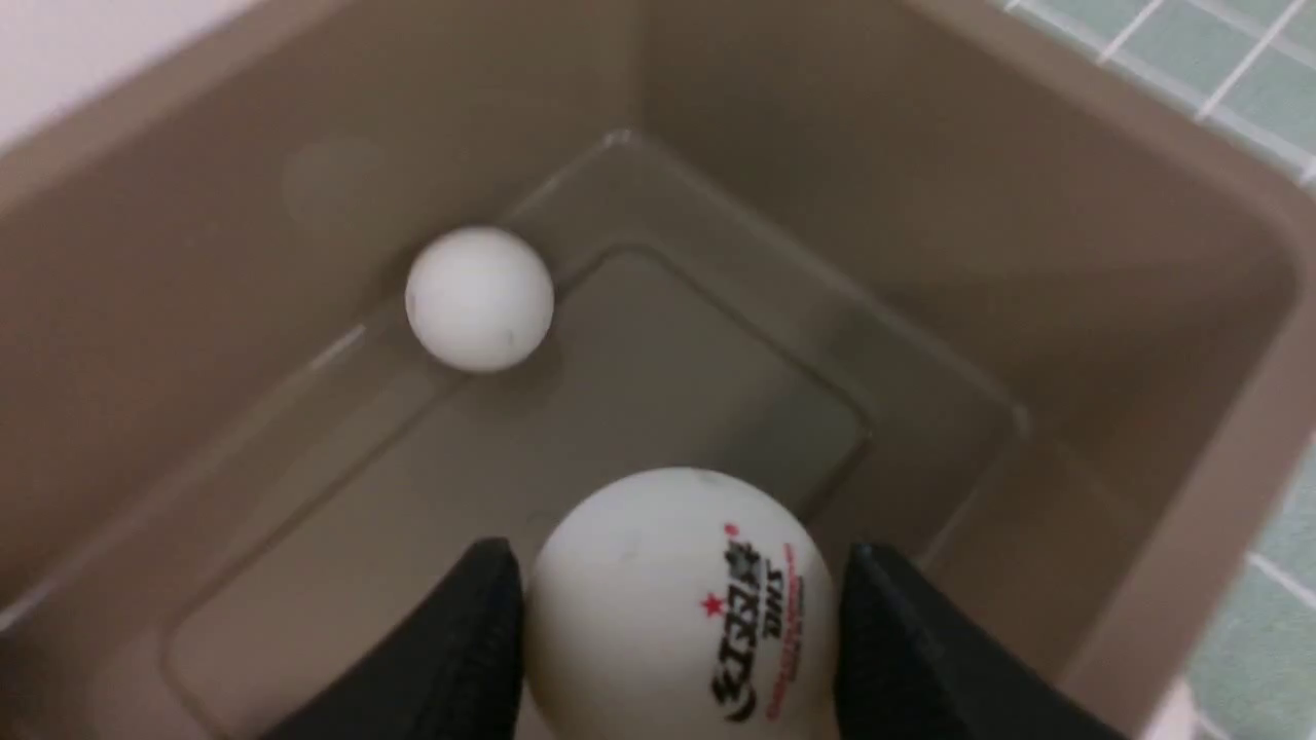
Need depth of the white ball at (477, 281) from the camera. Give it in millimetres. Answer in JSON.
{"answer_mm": 261}
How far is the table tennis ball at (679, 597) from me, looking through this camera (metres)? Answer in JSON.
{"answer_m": 0.103}
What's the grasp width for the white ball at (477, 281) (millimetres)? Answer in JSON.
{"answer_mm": 42}
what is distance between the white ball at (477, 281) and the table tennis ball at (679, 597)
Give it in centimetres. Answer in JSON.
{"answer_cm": 17.4}
